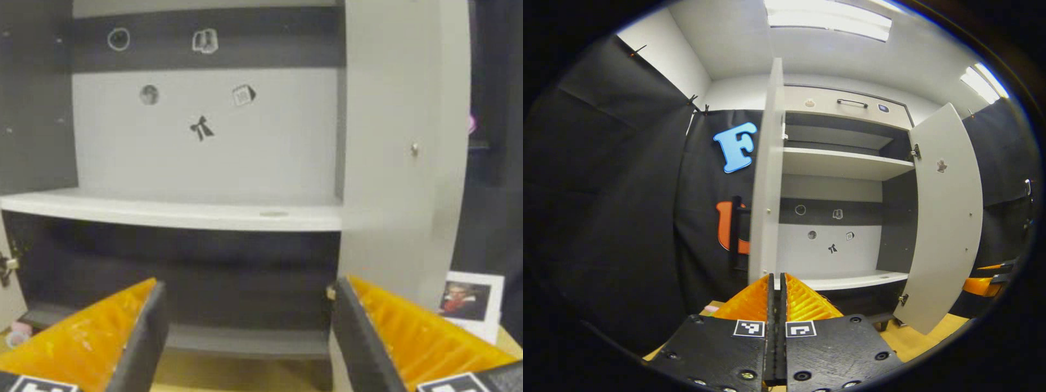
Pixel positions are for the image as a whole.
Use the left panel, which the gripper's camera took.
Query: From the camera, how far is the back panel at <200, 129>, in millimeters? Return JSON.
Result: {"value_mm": 742}
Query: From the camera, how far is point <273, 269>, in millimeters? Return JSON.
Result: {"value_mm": 731}
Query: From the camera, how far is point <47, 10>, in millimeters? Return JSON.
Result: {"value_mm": 570}
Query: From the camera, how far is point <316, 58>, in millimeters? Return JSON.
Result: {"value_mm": 684}
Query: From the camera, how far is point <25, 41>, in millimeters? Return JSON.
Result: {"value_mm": 528}
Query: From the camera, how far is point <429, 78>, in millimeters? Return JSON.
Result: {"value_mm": 187}
